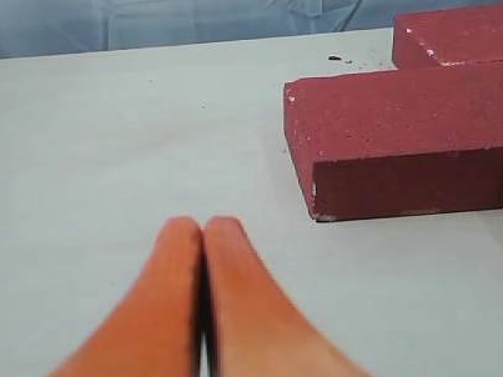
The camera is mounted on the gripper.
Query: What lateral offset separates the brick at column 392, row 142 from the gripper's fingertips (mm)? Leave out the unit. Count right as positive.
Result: +128
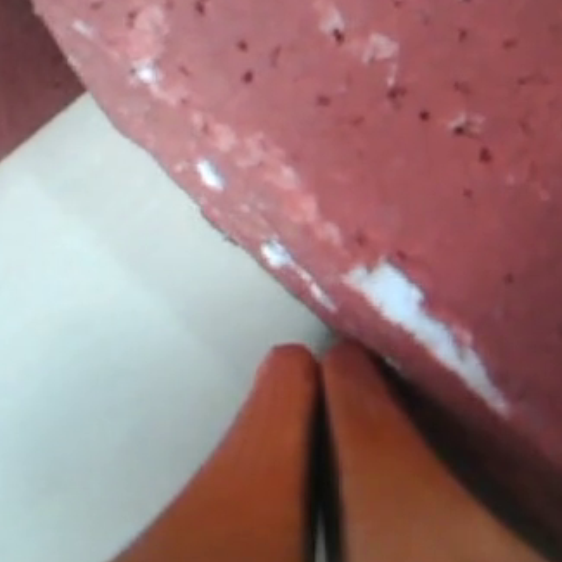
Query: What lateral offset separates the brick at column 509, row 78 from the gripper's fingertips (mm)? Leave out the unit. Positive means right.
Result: +20
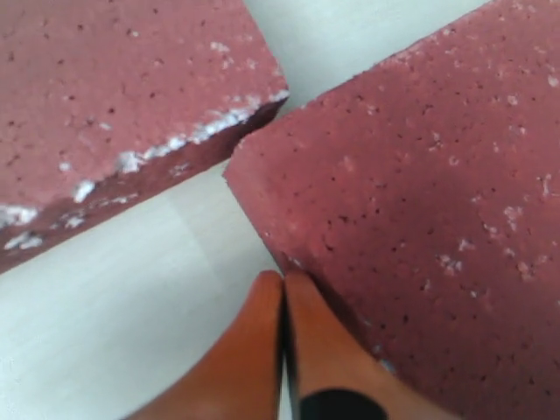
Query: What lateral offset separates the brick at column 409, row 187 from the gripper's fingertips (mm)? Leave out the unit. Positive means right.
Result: +34
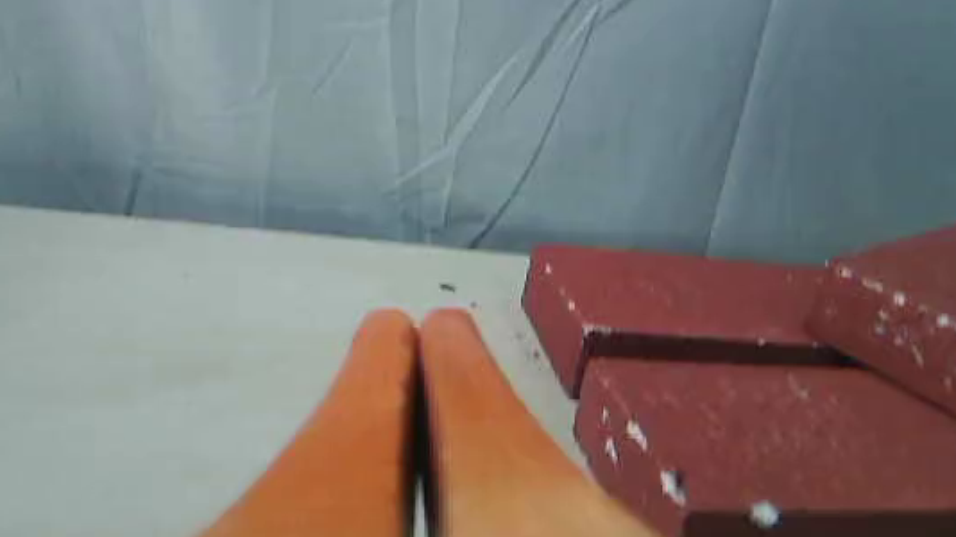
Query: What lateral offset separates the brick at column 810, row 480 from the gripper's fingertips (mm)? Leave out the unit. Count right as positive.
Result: +190
